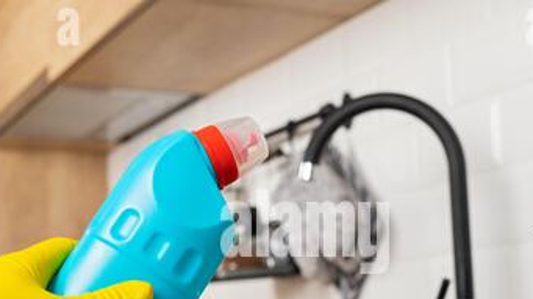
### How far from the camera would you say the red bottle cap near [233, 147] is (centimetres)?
The camera is 117.3 centimetres from the red bottle cap near [233, 147].

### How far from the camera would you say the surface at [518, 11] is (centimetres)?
The camera is 172.8 centimetres from the surface at [518, 11].

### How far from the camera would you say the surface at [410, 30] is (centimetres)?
The camera is 195.5 centimetres from the surface at [410, 30].

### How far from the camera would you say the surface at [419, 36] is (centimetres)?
The camera is 193.6 centimetres from the surface at [419, 36].

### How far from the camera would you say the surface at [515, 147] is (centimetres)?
The camera is 174.2 centimetres from the surface at [515, 147].

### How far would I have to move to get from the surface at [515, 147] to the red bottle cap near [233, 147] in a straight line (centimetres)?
Around 63.8 centimetres.

